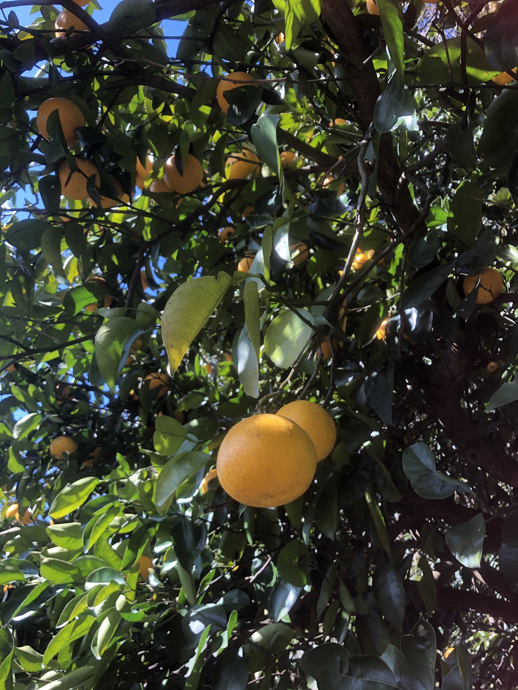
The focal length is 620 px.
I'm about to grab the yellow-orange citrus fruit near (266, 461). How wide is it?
About 0.085 meters, judging by the image.
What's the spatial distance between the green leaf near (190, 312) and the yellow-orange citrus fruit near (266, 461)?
0.137 meters
